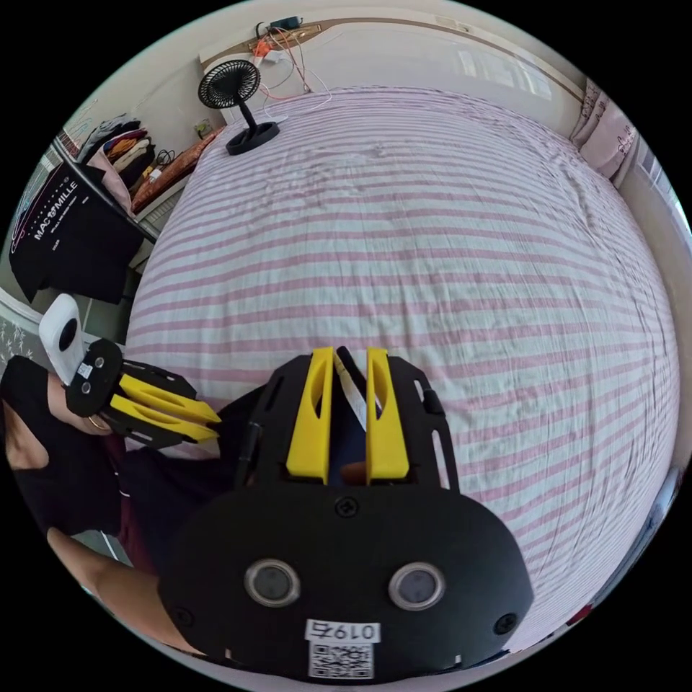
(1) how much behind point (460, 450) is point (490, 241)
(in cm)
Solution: 5.1
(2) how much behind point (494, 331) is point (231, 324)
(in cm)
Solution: 5.4
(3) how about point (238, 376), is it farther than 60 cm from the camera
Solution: No.
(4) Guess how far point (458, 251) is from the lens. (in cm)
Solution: 27.3
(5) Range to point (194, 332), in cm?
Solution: 30.9
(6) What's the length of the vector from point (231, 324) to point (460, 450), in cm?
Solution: 38.5
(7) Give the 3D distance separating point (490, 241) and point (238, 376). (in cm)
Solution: 46.9
